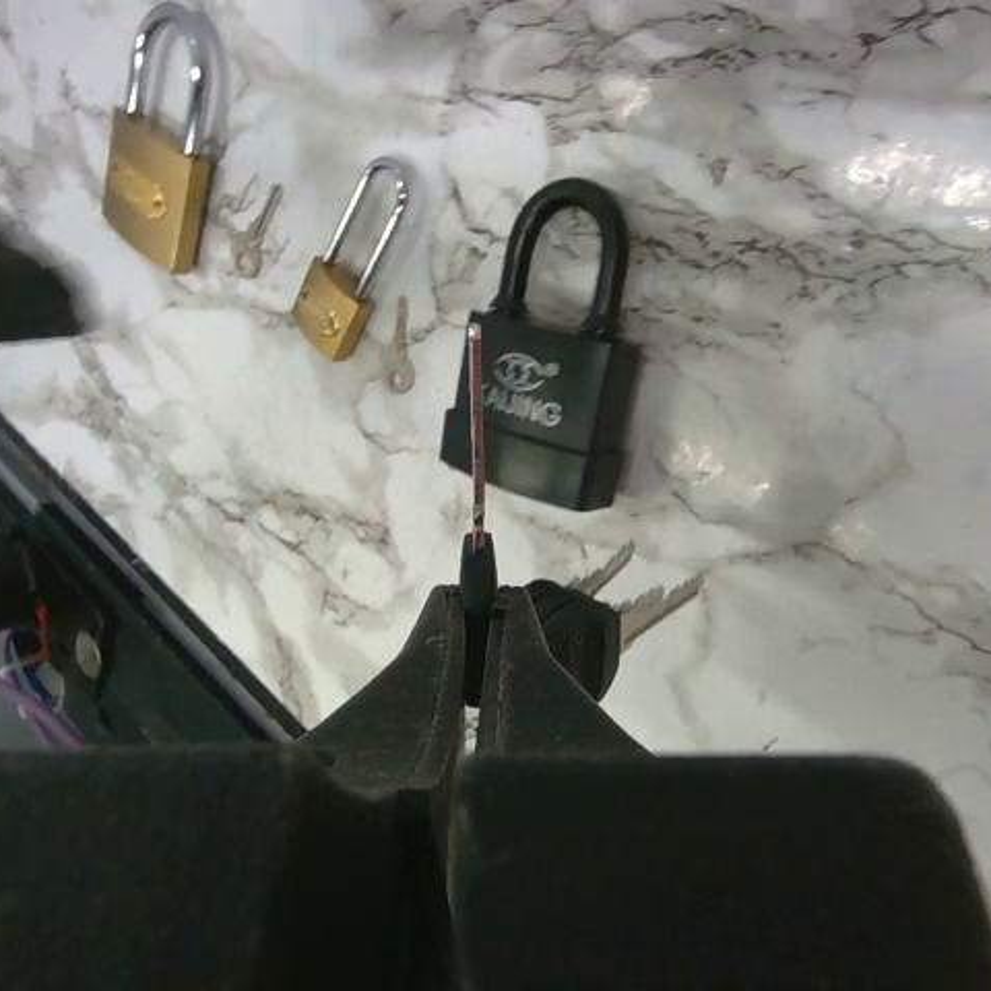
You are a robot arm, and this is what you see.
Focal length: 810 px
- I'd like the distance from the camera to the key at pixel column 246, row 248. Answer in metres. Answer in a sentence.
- The distance between the lens and the key at pixel column 246, row 248 is 0.336 metres.
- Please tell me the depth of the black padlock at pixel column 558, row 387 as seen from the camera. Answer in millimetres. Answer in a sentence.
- Along the camera's viewing axis, the black padlock at pixel column 558, row 387 is 221 millimetres out.
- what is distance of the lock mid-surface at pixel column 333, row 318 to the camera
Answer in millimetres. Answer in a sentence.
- In camera coordinates, the lock mid-surface at pixel column 333, row 318 has a depth of 294 millimetres.
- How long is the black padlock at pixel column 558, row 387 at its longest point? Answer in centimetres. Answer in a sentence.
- The actual length of the black padlock at pixel column 558, row 387 is close to 9.0 centimetres.
